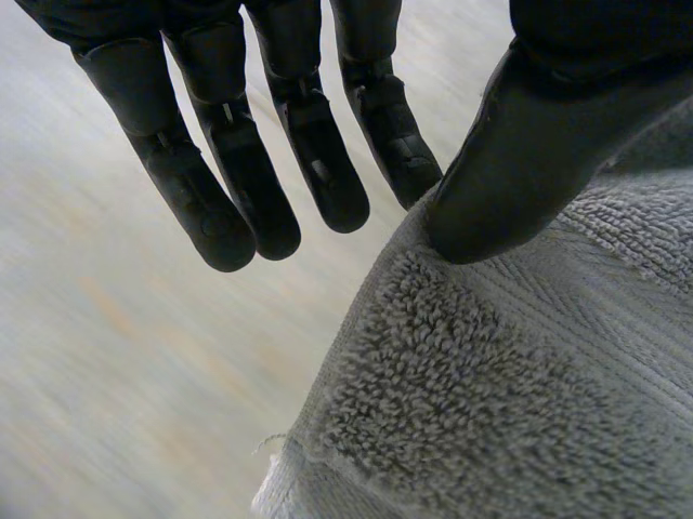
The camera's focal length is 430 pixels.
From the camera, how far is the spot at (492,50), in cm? 70.5
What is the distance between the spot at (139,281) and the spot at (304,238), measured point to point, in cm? 22.1
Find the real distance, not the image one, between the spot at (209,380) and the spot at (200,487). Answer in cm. 11.7
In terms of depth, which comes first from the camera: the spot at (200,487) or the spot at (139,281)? spot at (200,487)
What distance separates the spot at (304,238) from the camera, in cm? 57.7
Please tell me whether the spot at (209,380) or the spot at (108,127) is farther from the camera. spot at (108,127)
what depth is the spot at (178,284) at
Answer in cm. 54.7
